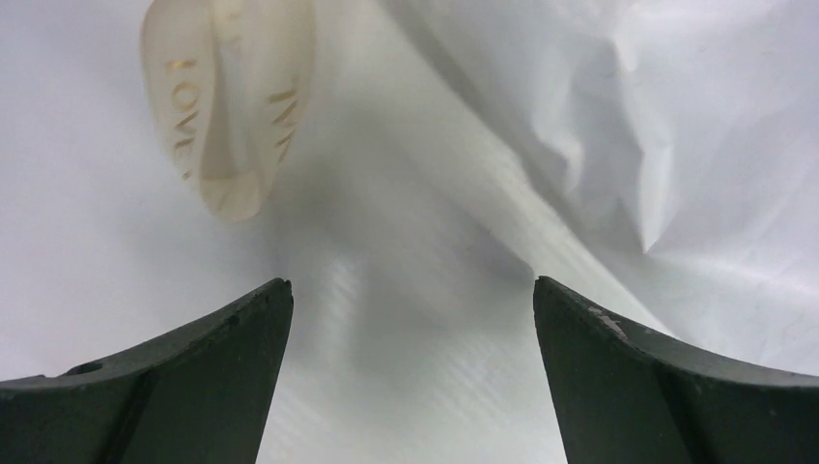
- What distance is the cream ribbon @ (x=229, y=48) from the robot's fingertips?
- 9.9 centimetres
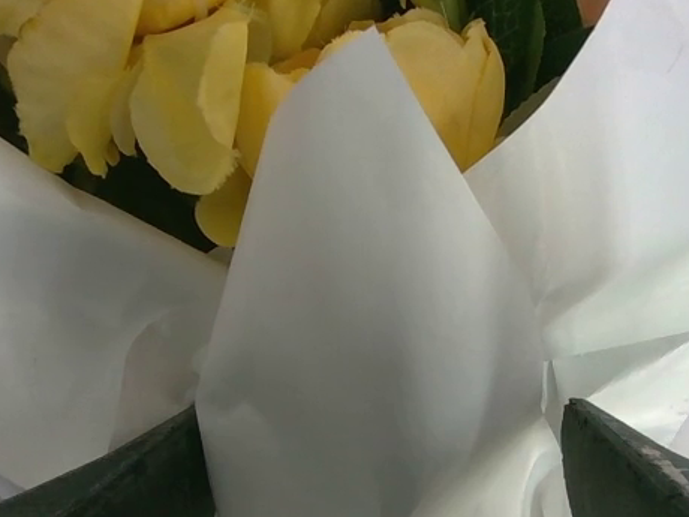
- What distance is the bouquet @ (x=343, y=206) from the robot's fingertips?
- 6.0 centimetres
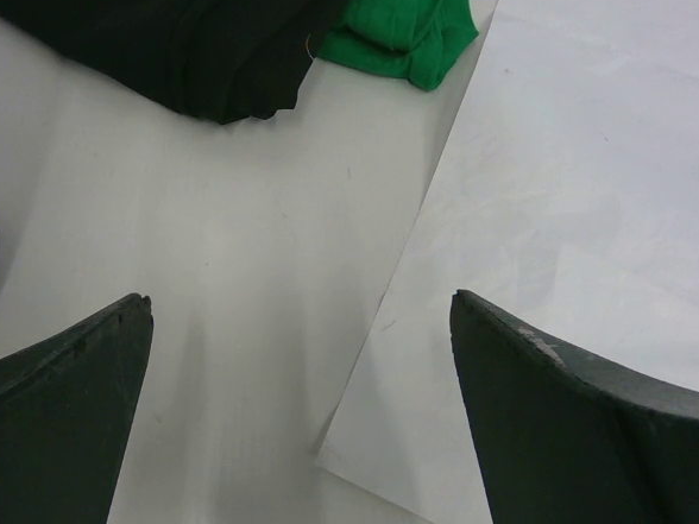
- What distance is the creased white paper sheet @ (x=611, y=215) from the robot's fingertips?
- 16.0 centimetres
